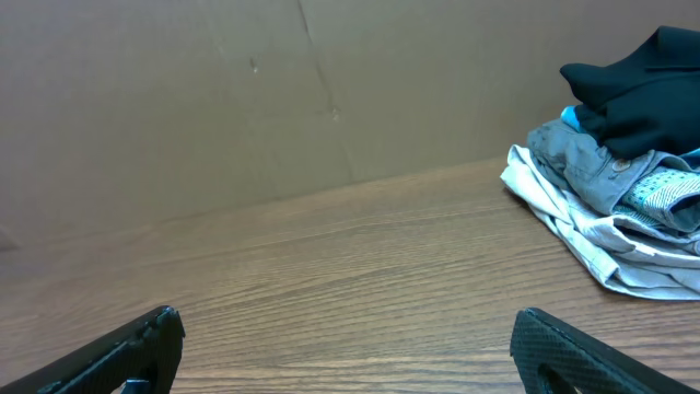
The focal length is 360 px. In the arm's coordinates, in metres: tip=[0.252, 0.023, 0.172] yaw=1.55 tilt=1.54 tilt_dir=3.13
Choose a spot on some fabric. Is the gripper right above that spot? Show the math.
Fabric: at (638, 114)
Where the gripper would land: below the image
Gap right in the image: about 0.259 m
Gap up in the image: about 0.257 m
Image right, in the arm's axes = (cos(yaw), sin(yaw)) = (cos(1.55), sin(1.55)) = (0.021, 1.000)
Image up, in the arm's axes = (-sin(yaw), cos(yaw)) = (-1.000, 0.021)
Move = gap right * image right + gap up * image up = 0.259 * (0.021, 1.000) + 0.257 * (-1.000, 0.021) = (-0.252, 0.264) m
New position = tip + move = (0.252, 0.023) + (-0.252, 0.264) = (0.000, 0.287) m
Length of the move = sqrt((-0.252)^2 + 0.264^2) = 0.365 m
Lined up (within 0.02 m)? 0.365 >= 0.02, so no
